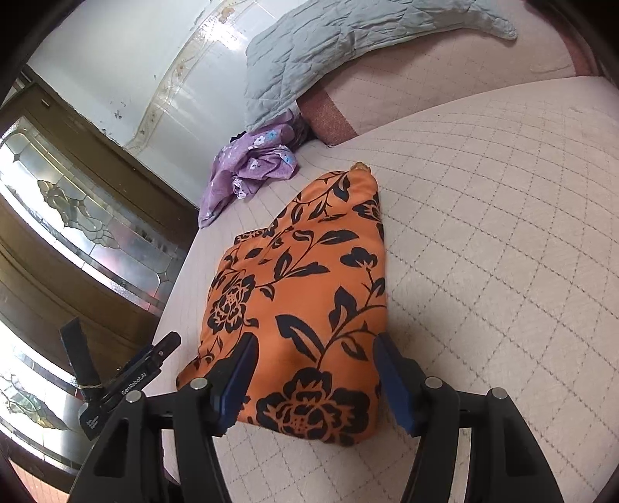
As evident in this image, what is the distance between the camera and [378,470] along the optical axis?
0.111 metres

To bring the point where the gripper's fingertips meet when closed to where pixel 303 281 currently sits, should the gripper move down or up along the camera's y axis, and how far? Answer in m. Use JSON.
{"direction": "up", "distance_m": 0.030}

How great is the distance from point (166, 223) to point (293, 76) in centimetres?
94.2

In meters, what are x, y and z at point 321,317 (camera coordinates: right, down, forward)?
(0.005, 0.031, 0.162)

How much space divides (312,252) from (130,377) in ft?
0.673

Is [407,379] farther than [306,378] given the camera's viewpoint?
No

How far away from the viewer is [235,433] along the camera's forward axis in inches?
7.66

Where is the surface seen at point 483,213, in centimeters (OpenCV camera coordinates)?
(14.7, -5.1, 16.4)

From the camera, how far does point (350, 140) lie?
437 millimetres

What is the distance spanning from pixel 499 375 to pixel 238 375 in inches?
5.71

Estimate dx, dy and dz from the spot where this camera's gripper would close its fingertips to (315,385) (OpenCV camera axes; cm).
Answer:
(0.0, 3.6, 1.2)

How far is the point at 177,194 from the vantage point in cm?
103.0

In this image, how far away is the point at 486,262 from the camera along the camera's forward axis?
0.473 feet

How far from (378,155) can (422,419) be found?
1.171ft

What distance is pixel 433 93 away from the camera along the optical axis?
0.321 m

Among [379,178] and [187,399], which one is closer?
[187,399]

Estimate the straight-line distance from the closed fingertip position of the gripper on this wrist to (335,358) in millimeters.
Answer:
28

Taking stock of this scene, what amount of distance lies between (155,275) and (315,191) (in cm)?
97.9

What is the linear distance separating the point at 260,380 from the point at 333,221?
0.155 m

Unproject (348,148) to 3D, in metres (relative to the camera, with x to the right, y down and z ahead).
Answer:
(0.067, -0.241, 0.416)

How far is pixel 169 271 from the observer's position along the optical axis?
0.967 meters

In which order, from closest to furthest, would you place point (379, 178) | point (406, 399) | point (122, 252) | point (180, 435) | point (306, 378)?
1. point (180, 435)
2. point (406, 399)
3. point (306, 378)
4. point (379, 178)
5. point (122, 252)

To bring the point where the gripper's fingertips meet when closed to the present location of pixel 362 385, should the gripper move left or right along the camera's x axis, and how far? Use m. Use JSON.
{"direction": "right", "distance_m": 0.029}

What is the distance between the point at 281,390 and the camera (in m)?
0.145

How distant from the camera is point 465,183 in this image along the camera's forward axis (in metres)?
0.192

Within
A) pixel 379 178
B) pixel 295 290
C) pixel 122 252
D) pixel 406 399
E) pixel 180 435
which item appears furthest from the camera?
pixel 122 252

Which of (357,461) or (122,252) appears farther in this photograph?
(122,252)
